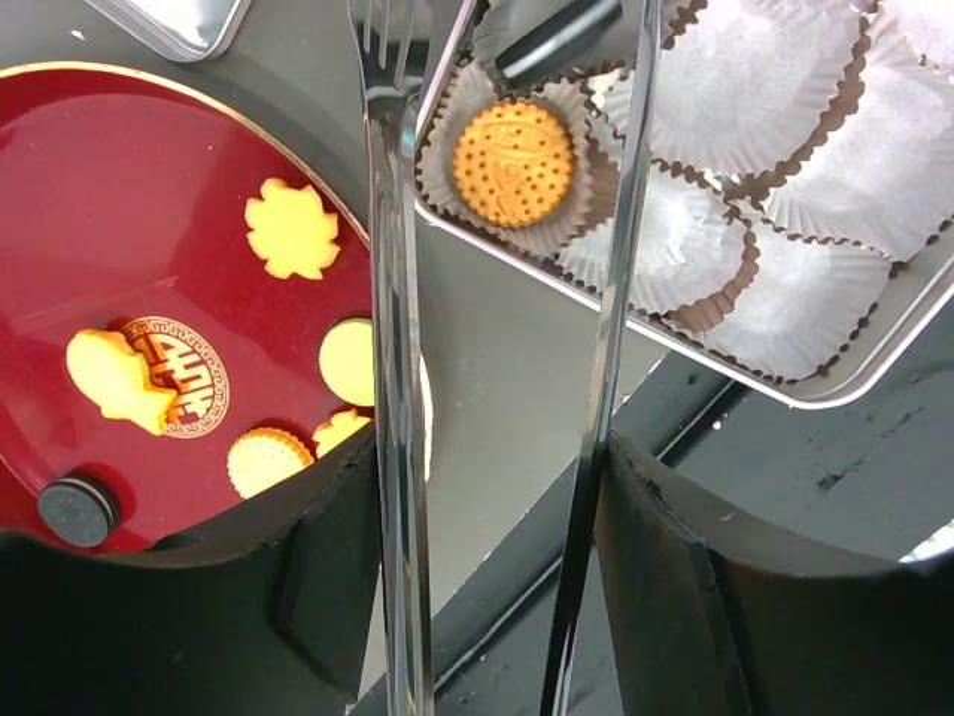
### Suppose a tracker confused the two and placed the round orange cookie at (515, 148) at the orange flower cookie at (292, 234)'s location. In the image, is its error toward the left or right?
Left

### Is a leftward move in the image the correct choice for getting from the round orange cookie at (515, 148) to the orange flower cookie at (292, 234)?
Yes

